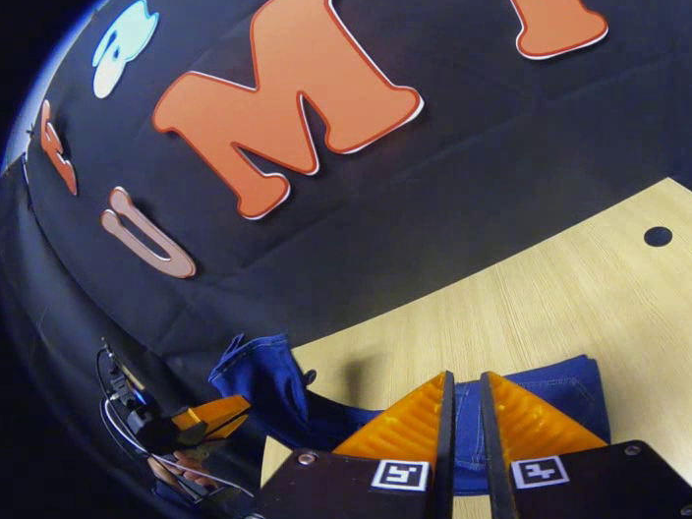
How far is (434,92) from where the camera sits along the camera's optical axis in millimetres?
349

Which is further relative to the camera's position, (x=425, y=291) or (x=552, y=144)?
(x=425, y=291)

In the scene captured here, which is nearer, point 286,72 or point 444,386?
point 444,386

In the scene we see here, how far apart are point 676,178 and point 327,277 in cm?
79.5

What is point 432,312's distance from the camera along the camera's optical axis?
2.069ft

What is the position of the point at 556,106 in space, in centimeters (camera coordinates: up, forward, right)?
(25.7, 32.7, 28.5)

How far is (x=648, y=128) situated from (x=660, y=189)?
178 mm

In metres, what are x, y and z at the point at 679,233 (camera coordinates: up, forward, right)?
(0.043, 0.302, 0.548)

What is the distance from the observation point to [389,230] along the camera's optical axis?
0.540 meters

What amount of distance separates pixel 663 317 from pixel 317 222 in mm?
570

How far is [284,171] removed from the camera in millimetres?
462

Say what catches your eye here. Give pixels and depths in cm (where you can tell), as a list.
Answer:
- wooden table [660,322]: 25.8 cm
- raised cuffs [261,376]

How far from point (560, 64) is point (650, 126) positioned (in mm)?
238

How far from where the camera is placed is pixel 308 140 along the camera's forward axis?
420mm

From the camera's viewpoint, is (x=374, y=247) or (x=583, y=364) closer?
(x=583, y=364)

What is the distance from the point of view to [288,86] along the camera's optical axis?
1.187 feet

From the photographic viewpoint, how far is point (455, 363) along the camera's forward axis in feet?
1.610

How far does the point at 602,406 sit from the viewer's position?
0.234m
